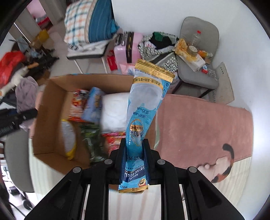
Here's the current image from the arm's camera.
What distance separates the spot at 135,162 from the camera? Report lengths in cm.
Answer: Close to 10.5 centimetres.
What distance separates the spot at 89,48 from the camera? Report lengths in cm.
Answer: Close to 71.8 centimetres.
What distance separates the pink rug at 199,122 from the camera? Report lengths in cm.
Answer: Close to 31.2 centimetres.
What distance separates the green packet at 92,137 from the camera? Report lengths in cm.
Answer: Close to 25.4 centimetres.
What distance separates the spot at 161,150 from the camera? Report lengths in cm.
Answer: Close to 29.6 centimetres.
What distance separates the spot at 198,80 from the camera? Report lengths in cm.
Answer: Close to 66.9 centimetres.
